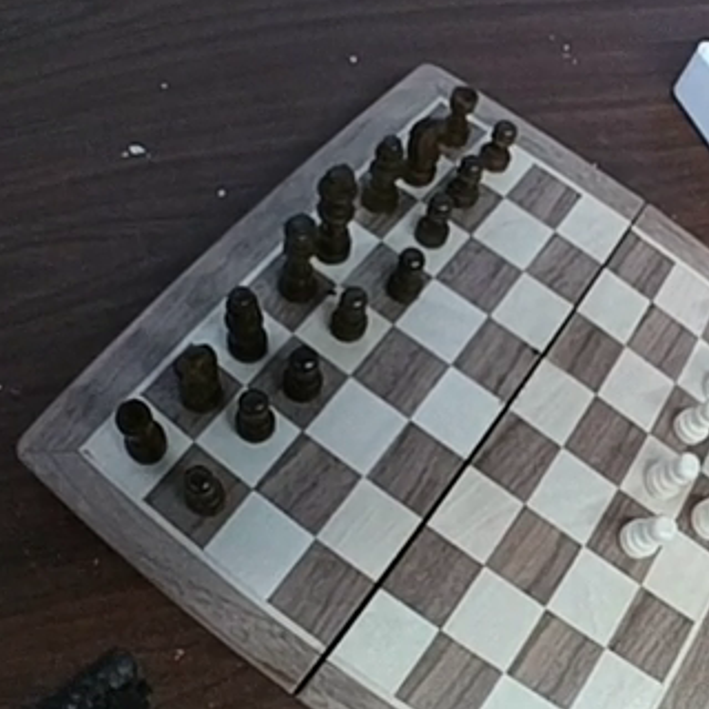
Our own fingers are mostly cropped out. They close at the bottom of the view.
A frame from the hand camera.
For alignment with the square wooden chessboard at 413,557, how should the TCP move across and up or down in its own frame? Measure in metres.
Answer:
Move 0.018 m left and 0.107 m down.
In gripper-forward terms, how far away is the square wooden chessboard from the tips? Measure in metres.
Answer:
The square wooden chessboard is 0.147 m ahead.
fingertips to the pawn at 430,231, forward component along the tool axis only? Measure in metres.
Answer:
Approx. 0.256 m.
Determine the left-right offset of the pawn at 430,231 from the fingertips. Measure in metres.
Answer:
I'd say 0.015 m left.
